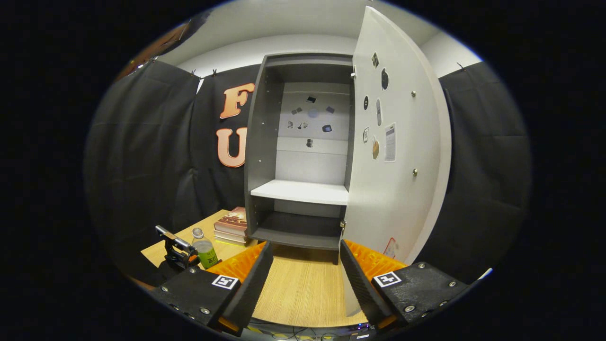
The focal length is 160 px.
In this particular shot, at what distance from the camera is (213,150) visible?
0.964 metres

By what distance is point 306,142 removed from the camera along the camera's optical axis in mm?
711

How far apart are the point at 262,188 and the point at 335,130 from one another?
1.475ft

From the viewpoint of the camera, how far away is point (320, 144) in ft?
2.310

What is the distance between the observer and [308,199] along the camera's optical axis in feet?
1.563

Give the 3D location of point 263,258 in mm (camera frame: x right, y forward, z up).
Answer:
(-34, 107, -81)

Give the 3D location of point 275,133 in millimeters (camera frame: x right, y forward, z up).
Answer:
(-135, 690, 218)

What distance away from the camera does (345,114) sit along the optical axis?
2.197ft

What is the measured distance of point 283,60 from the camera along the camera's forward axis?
17.79 inches

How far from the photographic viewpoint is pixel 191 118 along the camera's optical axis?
0.942 metres

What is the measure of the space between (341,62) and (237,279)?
2.310ft

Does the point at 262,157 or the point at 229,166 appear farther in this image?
the point at 229,166

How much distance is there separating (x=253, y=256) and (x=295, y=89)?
811 millimetres

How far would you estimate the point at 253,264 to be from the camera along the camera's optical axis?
0.094 meters

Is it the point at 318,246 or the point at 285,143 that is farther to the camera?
the point at 285,143

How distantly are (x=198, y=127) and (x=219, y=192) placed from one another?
0.620 meters

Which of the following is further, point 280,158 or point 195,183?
point 195,183

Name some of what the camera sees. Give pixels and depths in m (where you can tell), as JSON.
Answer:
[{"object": "wooden table", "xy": [303, 289]}, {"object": "cabinet door", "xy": [402, 166], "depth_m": 0.146}, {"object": "grey cabinet", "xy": [303, 190], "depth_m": 0.577}]
